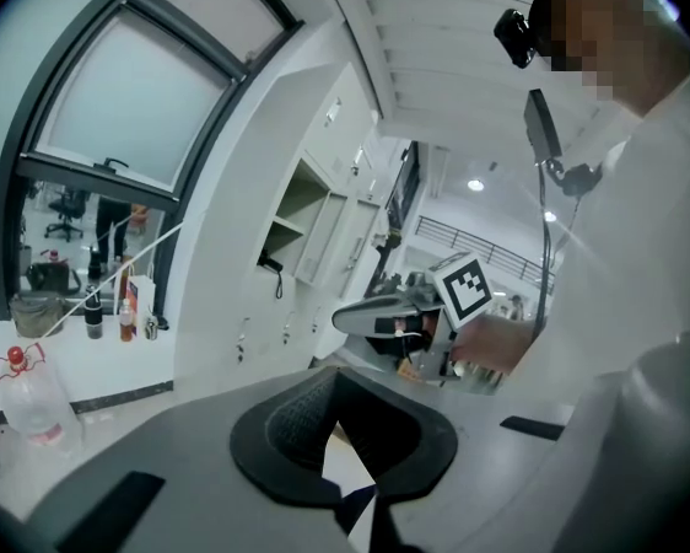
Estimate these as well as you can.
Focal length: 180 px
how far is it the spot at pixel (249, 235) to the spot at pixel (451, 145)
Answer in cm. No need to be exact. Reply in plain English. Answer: A straight line from the spot at pixel (249, 235) to the spot at pixel (451, 145) would be 200cm long.
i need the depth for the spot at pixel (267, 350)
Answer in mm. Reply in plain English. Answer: The distance between the lens and the spot at pixel (267, 350) is 822mm.
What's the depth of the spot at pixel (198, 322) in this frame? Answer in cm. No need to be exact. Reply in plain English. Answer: Relative to the camera, the spot at pixel (198, 322) sits at a depth of 65cm.
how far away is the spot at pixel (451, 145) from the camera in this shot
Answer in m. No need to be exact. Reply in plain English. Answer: The distance from the camera to the spot at pixel (451, 145) is 1.48m.
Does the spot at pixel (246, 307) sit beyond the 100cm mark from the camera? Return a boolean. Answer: false
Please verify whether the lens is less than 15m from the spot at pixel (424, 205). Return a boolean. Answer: true
